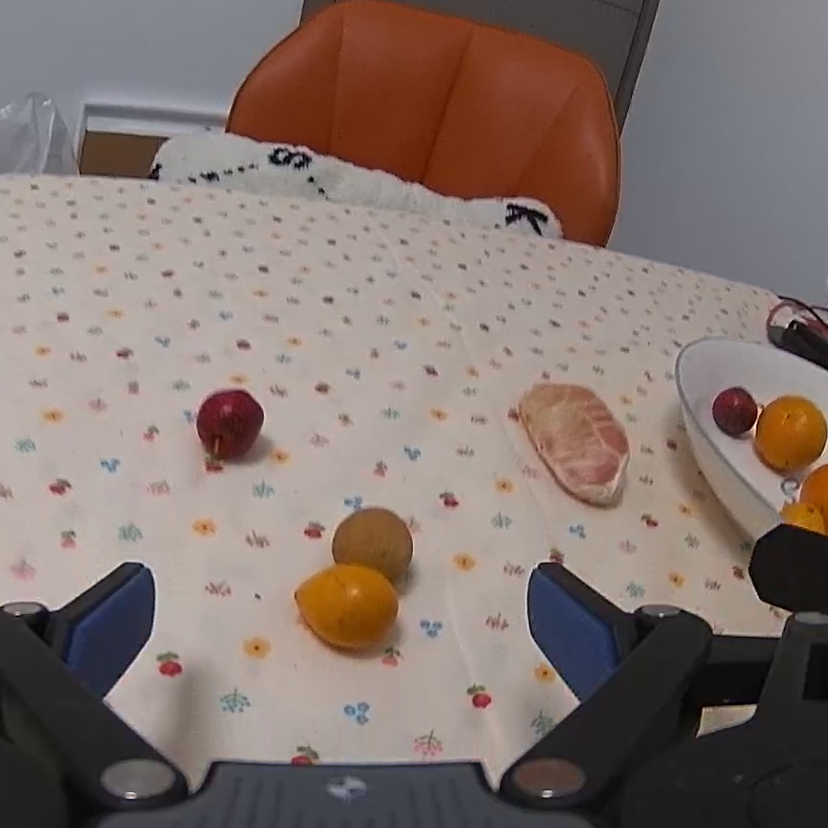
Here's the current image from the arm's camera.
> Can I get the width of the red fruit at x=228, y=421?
About 2.4 cm
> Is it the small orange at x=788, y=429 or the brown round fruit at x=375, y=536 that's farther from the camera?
The small orange
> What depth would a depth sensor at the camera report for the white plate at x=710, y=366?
About 33.8 cm
